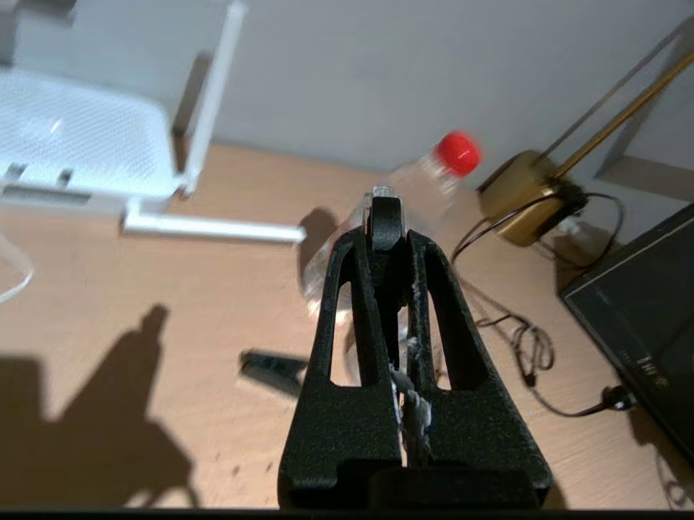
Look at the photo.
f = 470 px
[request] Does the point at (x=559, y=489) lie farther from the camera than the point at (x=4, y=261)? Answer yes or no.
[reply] yes
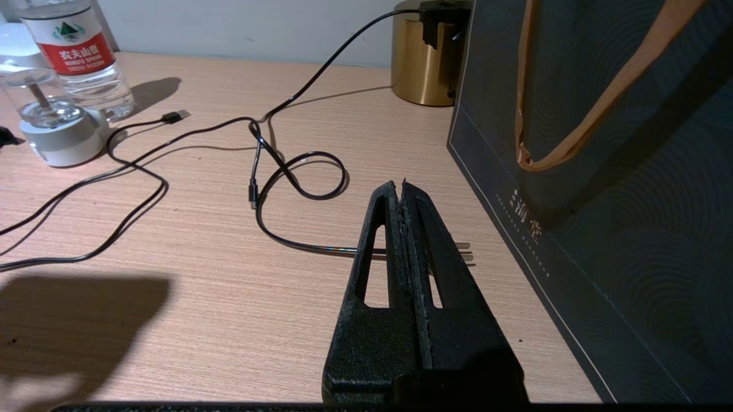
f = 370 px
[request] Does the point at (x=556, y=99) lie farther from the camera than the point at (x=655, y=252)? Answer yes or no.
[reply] yes
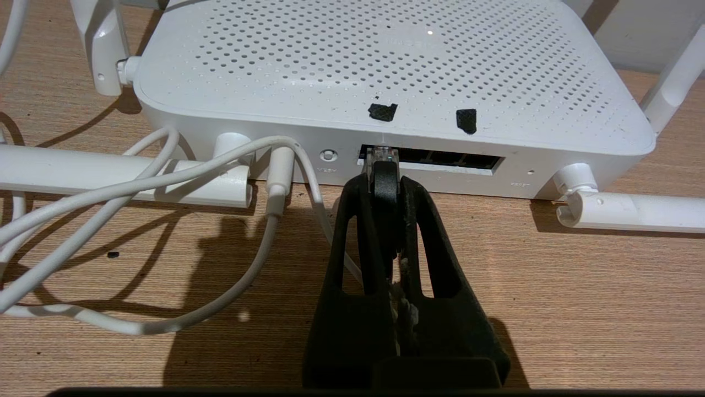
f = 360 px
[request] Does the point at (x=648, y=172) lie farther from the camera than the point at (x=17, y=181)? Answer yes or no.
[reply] yes
